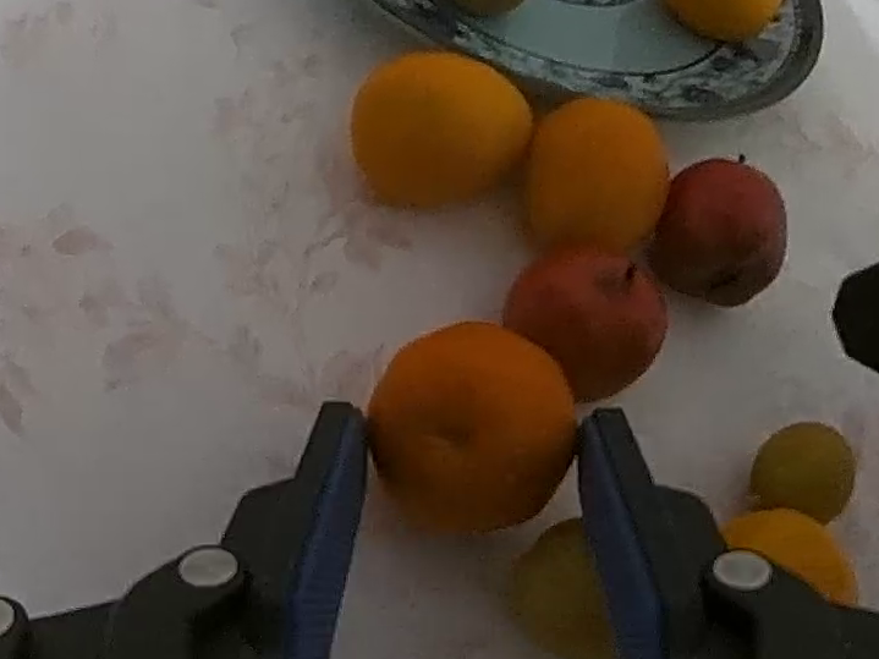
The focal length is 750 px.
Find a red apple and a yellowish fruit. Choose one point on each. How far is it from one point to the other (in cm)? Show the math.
Red apple: pixel (724, 223), depth: about 15.0 cm
Yellowish fruit: pixel (438, 130), depth: about 14.4 cm
Difference across the image: about 6.2 cm
Depth difference = 15.0 - 14.4 = 0.6 cm
Total distance = sqrt(difference across the image^2 + depth difference^2) = sqrt(6.2^2 + 0.6^2) = 6.2 cm
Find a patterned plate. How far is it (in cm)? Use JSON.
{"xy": [594, 29], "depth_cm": 20.2}
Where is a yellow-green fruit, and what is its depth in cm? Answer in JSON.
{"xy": [554, 582], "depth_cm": 11.4}
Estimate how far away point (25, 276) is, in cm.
13.1
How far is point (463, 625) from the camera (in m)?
0.122
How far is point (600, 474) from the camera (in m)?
0.101
